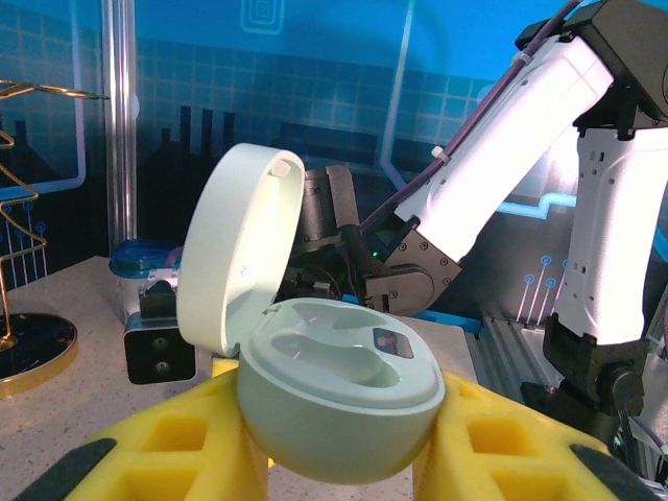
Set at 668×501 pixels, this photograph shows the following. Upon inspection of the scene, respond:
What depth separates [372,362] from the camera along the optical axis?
0.080 m

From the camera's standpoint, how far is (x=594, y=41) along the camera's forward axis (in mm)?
276

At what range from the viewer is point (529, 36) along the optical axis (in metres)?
0.327

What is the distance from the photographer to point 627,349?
0.378 m

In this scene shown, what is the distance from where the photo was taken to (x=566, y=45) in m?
0.282

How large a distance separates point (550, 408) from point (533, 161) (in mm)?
312

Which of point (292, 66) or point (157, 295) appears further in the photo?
point (292, 66)

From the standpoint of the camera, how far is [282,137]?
728mm

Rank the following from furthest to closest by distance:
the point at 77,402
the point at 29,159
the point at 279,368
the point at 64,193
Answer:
the point at 64,193 → the point at 29,159 → the point at 77,402 → the point at 279,368

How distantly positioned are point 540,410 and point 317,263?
0.357 m

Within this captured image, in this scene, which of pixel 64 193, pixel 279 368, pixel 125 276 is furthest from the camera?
pixel 64 193

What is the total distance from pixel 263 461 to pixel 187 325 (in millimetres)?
35

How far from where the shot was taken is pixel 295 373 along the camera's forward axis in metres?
0.070

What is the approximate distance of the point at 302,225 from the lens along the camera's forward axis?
292 millimetres

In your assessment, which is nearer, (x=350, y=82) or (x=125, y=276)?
(x=125, y=276)

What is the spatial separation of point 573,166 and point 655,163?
0.369 m

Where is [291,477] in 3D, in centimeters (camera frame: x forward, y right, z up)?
(36.2, -3.8, -20.4)

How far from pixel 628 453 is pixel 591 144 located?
0.333m

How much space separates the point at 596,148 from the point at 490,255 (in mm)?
389

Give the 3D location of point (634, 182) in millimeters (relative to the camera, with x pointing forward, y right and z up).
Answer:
(328, 245, 55)

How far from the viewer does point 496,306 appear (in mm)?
741

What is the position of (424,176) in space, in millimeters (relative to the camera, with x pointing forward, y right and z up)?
(349, 78, 63)

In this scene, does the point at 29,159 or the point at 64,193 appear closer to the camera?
the point at 29,159
